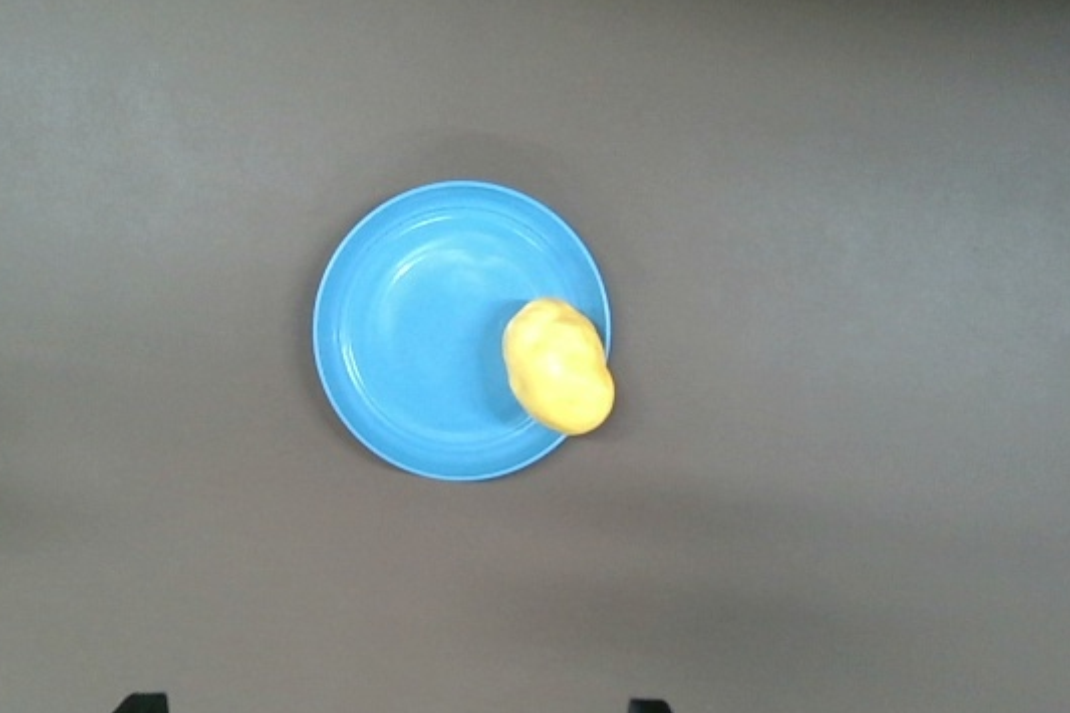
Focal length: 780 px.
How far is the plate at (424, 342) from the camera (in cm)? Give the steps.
Physical size ≈ 20.1 cm
Edges: (392, 462), (523, 193)
Apparent size = √((523 - 392)² + (462 - 193)²) = 299 px
Depth = focal length · physical size / apparent size = 780 · 20.1 / 299 = 52.4 cm
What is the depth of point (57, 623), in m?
0.569
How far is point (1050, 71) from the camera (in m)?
0.527
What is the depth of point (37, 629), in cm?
56.9
